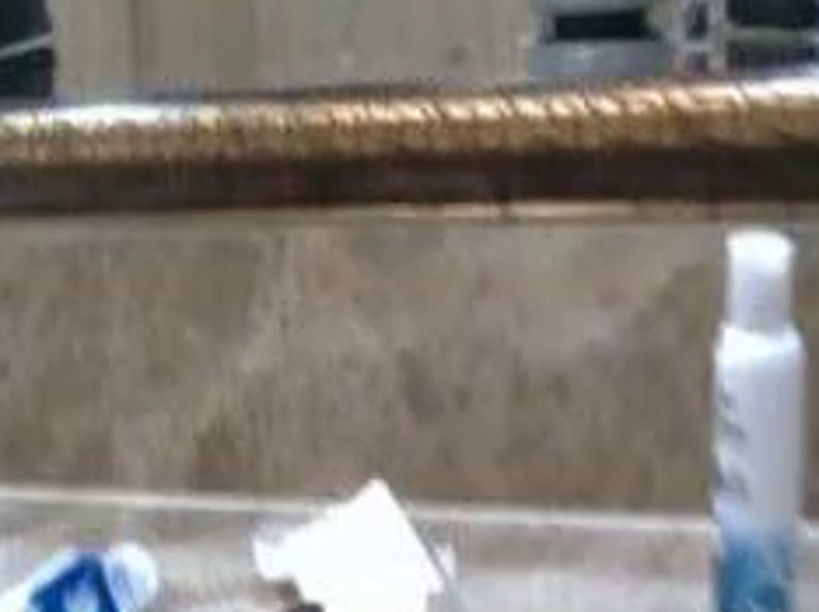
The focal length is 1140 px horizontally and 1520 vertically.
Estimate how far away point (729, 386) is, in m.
0.488
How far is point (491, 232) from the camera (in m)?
0.606
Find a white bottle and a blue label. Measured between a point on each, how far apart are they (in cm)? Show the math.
White bottle: at (757, 347), depth ≈ 48.2 cm
Blue label: at (750, 568), depth ≈ 49.7 cm
Offset in the image plane ≈ 7.3 cm
Depth offset = 49.7 - 48.2 = 1.5 cm
Distance = sqrt(offset in the image plane^2 + depth offset^2) = sqrt(7.3^2 + 1.5^2) = 7.5 cm
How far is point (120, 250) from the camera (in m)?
0.659
